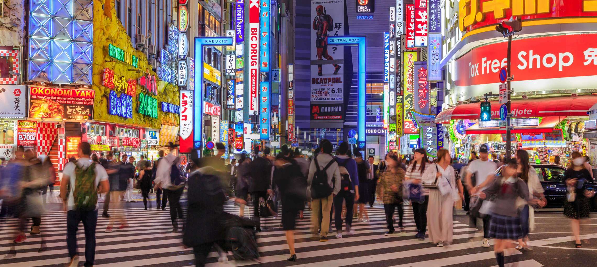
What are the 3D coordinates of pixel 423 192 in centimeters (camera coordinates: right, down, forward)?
(237, 112, 1140)

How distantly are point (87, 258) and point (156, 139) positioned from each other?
3261 centimetres

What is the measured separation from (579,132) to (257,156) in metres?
17.5

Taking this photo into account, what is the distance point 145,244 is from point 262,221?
4.53m

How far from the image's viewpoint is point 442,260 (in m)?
9.49

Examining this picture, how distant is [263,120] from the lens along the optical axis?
58656 millimetres

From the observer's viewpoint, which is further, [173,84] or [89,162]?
[173,84]

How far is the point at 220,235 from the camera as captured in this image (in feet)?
22.0

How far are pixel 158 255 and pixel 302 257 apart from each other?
2404 mm

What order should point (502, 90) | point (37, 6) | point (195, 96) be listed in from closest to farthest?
point (502, 90)
point (37, 6)
point (195, 96)

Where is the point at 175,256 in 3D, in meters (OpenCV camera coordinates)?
(-2.04, 2.03, 9.91)

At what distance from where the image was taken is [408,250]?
1054 cm

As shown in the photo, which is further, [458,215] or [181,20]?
[181,20]

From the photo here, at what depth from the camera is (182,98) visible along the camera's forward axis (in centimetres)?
3869

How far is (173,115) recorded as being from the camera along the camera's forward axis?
4506cm

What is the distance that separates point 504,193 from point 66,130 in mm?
25834

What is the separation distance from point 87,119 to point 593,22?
78.4 feet

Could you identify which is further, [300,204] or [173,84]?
[173,84]

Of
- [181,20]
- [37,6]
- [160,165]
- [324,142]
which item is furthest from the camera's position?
[181,20]

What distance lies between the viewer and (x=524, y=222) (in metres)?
9.71

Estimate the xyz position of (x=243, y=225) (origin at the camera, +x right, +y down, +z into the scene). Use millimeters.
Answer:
(-694, 1151, 7508)

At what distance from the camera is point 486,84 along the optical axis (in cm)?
2983

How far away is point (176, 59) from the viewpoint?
4369 centimetres
